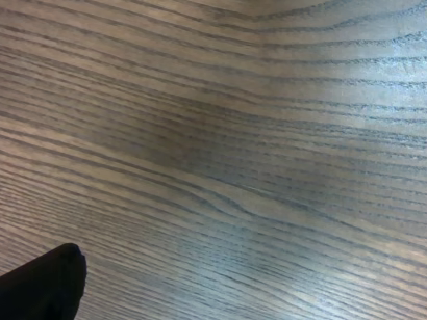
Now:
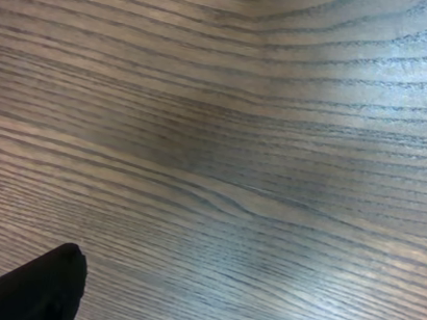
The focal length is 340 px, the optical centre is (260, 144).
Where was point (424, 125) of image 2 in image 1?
[426, 125]
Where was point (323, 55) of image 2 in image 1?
[323, 55]
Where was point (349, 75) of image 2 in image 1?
[350, 75]
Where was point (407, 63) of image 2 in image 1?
[409, 63]
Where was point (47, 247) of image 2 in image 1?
[45, 248]
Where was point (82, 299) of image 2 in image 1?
[82, 300]
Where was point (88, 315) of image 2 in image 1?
[87, 315]
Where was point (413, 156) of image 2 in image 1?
[415, 156]
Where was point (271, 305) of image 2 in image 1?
[270, 306]
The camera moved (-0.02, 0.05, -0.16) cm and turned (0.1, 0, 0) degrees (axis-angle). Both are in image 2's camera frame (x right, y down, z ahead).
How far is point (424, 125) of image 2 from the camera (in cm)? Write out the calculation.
Match in image 1: (426, 125)
Lens distortion: small
With the camera's turn undone = (426, 125) rotated by (-0.1, 0, 0) degrees = (426, 126)
Disparity in x = 426 - 424 = 2 px, too small to triangulate
Depth by eye ≈ 17.1 cm
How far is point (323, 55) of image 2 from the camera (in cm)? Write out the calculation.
Match in image 1: (323, 55)
Lens distortion: small
With the camera's turn undone = (323, 55) rotated by (-0.1, 0, 0) degrees = (323, 56)
Disparity in y = 56 - 55 = 1 px, too small to triangulate
Depth by eye ≈ 17.1 cm
